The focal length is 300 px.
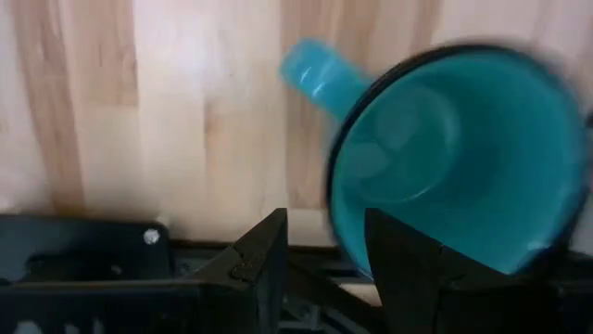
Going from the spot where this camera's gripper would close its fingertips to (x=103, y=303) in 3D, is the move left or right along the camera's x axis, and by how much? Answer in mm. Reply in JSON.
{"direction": "left", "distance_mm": 33}

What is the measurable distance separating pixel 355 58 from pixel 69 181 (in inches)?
8.29

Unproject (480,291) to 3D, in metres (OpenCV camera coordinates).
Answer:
(0.030, 0.020, 0.049)

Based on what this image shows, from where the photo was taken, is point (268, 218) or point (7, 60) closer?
point (268, 218)

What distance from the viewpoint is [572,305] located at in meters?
0.035

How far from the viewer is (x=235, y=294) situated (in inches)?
1.84

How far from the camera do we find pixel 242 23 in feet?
0.609

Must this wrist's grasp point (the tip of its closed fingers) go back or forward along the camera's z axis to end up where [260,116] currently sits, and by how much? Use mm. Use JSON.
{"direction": "forward", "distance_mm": 91}

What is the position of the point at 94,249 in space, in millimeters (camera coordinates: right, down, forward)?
(-139, 54, 201)

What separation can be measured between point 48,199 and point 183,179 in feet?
0.311

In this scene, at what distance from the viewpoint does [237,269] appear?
6.3 cm

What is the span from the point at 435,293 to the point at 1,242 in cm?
26.3

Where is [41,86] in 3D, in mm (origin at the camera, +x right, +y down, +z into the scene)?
(-164, -52, 188)

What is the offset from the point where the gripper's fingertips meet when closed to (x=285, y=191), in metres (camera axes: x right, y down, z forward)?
(-0.020, -0.003, 0.105)

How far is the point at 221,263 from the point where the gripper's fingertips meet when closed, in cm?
5.1

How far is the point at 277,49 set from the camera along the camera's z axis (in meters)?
0.191

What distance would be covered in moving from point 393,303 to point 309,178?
0.448 feet

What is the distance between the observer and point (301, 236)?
0.223 meters

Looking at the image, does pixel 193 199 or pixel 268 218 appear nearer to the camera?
pixel 268 218

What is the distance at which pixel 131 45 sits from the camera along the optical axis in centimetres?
18.5

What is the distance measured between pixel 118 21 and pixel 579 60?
305mm

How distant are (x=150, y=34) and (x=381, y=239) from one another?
7.22 inches

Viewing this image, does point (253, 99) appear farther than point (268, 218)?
Yes

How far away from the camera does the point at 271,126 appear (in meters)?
0.203

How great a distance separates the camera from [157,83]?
0.192 m
